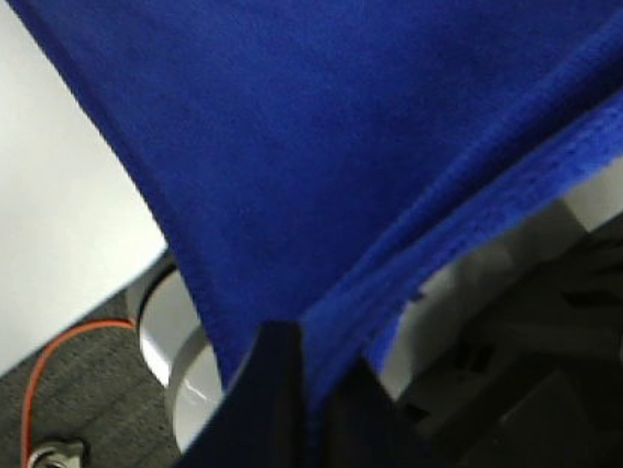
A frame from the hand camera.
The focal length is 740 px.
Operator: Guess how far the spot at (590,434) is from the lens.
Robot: 16.4 in or so.
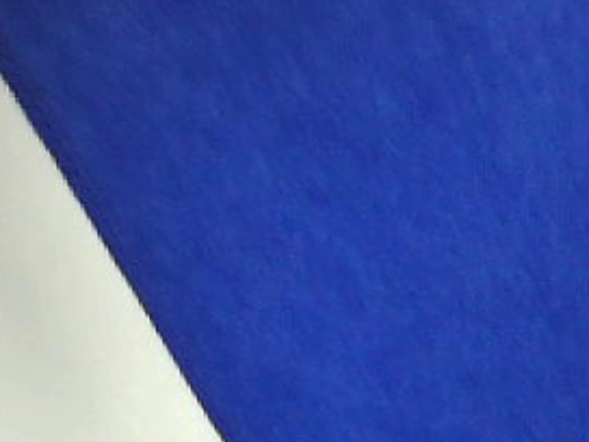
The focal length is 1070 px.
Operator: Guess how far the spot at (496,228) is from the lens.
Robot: 10.8 in or so.
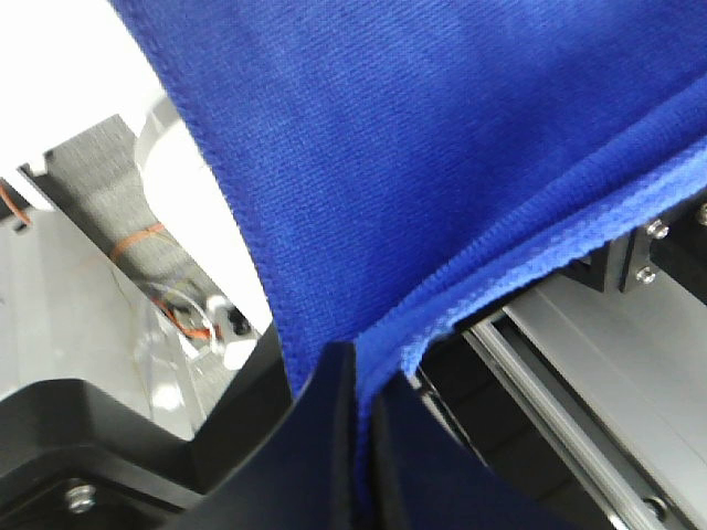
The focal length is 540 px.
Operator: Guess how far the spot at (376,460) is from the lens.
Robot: 3.0 in or so.
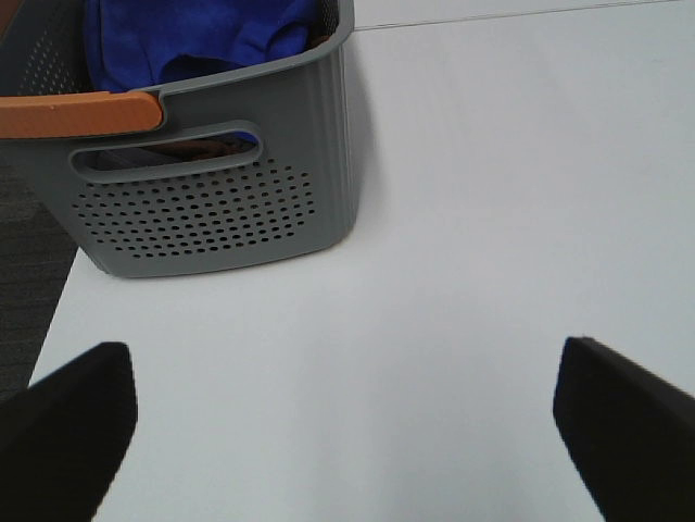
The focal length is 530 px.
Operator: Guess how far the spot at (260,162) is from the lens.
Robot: 14.4 in or so.
